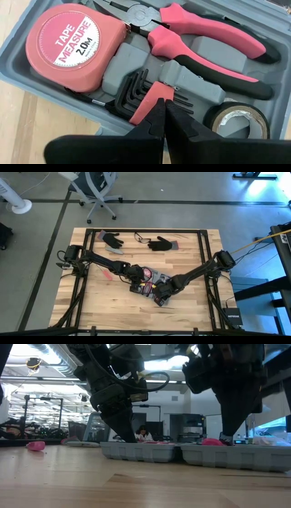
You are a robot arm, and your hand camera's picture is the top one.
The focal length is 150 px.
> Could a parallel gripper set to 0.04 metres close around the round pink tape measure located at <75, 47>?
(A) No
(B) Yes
(A) No
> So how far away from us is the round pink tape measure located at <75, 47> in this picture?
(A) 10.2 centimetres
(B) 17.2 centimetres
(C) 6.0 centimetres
(A) 10.2 centimetres
